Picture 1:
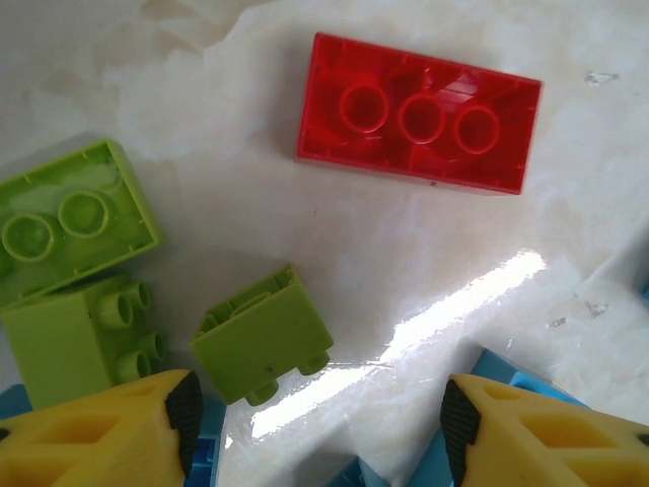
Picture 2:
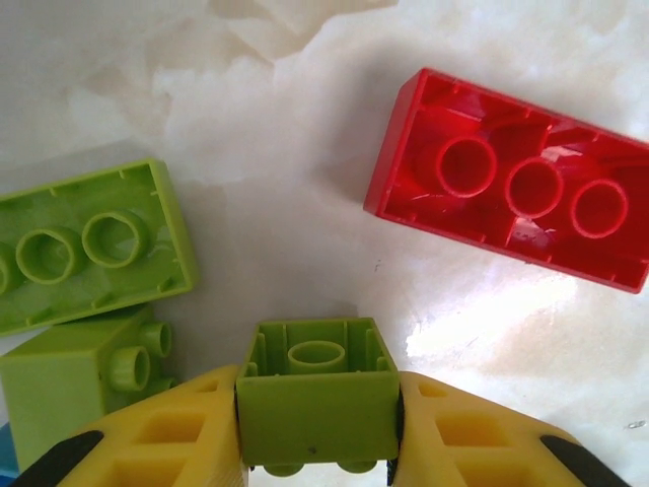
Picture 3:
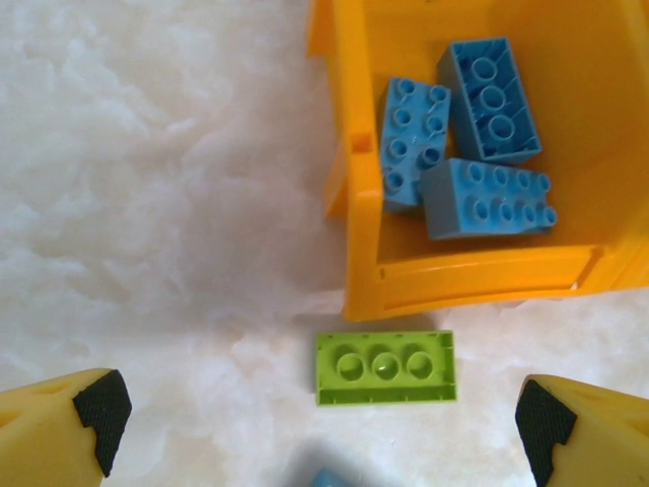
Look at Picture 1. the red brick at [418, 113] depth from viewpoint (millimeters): 111
